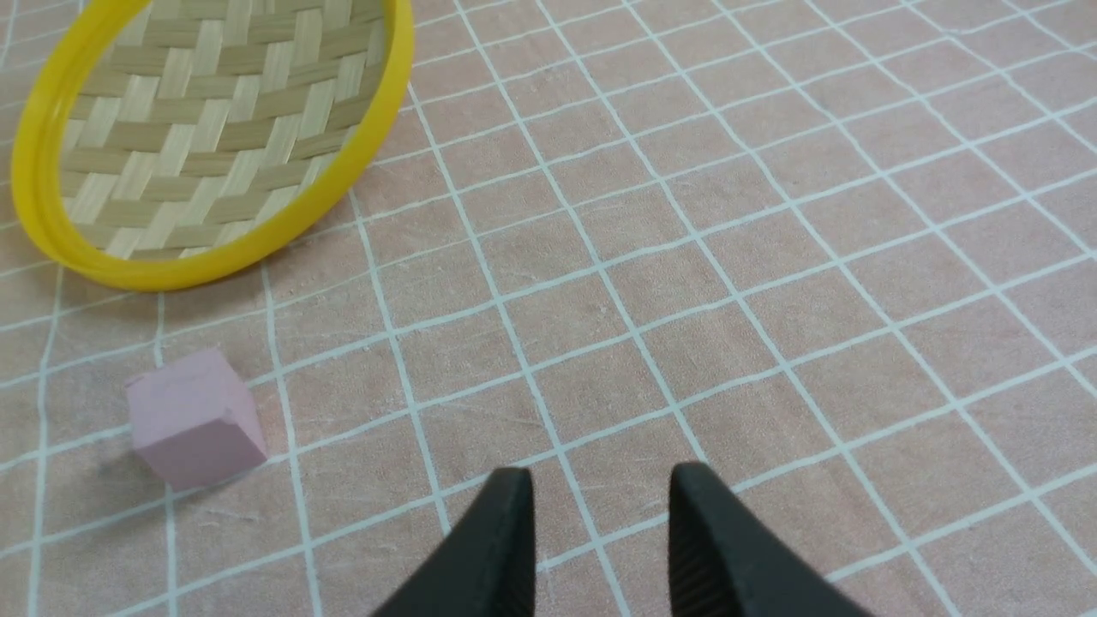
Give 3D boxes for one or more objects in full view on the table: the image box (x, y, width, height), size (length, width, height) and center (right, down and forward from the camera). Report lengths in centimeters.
1. pink cube: [126, 349, 141, 141]; [3.8, 3.6, 3.4]; [-12.9, 4.4, 29.6] cm

